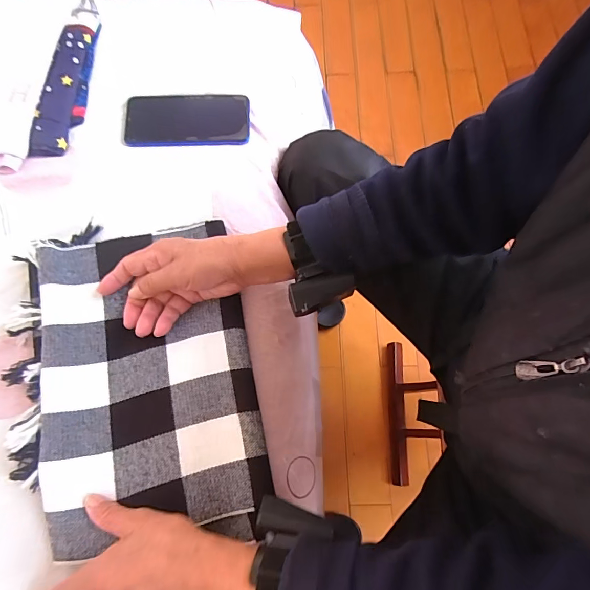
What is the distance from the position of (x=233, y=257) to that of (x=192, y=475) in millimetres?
219

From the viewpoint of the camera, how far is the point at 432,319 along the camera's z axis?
0.49 meters

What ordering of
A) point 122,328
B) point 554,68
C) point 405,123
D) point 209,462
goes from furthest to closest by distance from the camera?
point 405,123 → point 122,328 → point 209,462 → point 554,68

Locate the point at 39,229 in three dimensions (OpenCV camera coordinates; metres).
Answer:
(-0.312, -0.078, 0.466)

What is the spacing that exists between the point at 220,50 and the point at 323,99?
209 millimetres

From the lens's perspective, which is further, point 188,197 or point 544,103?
point 188,197

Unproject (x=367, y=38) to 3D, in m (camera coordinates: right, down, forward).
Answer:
(0.222, -0.780, 1.230)

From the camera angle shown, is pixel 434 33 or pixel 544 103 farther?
pixel 434 33

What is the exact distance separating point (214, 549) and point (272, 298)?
0.27 m

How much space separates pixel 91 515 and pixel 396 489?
630 millimetres

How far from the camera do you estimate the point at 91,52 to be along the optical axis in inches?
22.41

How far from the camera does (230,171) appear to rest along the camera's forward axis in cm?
50.3

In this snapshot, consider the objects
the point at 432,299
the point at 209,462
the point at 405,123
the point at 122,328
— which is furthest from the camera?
the point at 405,123

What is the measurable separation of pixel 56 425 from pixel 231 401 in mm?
171

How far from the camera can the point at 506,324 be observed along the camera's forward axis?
0.25m

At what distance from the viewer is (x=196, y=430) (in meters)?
0.37

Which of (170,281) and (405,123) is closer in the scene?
(170,281)

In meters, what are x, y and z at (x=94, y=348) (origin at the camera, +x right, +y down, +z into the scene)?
(-0.215, 0.058, 0.398)

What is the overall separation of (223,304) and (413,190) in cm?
23.2

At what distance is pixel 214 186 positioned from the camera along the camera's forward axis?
0.50 meters

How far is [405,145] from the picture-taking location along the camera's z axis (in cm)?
111.6

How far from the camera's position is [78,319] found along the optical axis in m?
0.41

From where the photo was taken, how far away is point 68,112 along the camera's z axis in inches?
20.56
